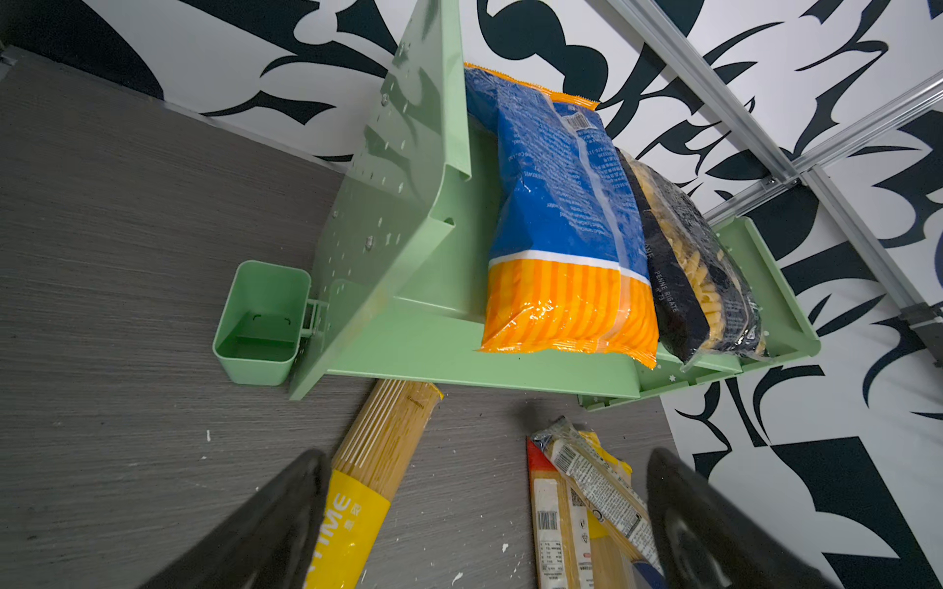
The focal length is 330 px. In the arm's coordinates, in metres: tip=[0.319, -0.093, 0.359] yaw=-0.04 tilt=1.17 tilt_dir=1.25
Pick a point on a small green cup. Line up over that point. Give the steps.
Small green cup: pixel (256, 368)
Spot straight below the gripper: (290, 516)
Error right in the picture ≈ -0.071 m
Error up in the picture ≈ 0.100 m
Picture right, in the arm's axes = (cos(yaw), sin(yaw)) = (cos(-0.04), sin(-0.04)) = (0.999, -0.040)
Picture up, in the arm's axes = (-sin(yaw), cos(yaw)) = (0.040, 0.999)
Move = error right * picture right + error up * picture up = -0.071 * (0.999, -0.040) + 0.100 * (0.040, 0.999) = (-0.067, 0.103) m
New position = tip + move = (0.319, -0.093) + (-0.067, 0.103) = (0.252, 0.010) m
Distance to move = sqrt((-0.067)^2 + 0.103^2) = 0.123 m
Lined up before moving (within 0.02 m)? 0.123 >= 0.02, so no
